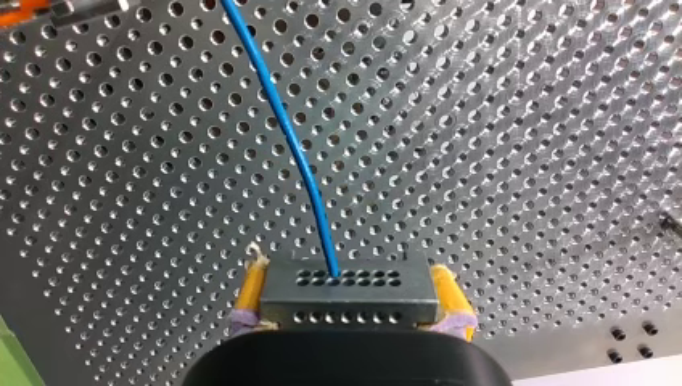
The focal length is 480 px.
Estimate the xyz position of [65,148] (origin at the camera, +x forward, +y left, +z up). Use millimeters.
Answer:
(335, 191, 40)

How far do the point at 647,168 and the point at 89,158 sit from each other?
1.338 feet

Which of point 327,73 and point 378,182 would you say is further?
point 378,182

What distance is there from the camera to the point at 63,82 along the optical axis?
1.027 feet

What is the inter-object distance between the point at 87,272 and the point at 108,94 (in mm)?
151

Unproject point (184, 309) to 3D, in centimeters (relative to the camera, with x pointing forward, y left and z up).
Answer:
(41.0, 13.4, -8.7)

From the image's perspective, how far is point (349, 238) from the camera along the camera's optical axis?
1.260 feet

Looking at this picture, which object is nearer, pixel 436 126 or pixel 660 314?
pixel 436 126

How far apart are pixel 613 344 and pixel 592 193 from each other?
0.570 feet

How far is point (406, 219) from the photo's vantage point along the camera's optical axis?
0.378 meters

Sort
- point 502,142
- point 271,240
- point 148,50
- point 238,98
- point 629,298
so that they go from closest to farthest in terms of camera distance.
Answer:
point 148,50 → point 238,98 → point 502,142 → point 271,240 → point 629,298

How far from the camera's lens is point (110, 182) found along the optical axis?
349mm

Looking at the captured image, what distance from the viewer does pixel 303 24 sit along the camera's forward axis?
0.304m

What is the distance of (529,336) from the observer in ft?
1.468

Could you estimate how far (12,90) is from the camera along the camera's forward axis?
12.35 inches

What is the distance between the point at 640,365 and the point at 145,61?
1.704 ft

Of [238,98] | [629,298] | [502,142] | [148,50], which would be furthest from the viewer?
[629,298]

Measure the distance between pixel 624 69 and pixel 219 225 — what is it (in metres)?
0.308

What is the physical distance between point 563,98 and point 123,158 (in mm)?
311

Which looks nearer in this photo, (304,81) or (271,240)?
(304,81)

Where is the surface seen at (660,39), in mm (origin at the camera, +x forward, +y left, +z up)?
(320, -210, 111)

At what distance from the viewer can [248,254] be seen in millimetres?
387

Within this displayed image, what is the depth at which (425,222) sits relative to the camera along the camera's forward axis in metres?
0.385
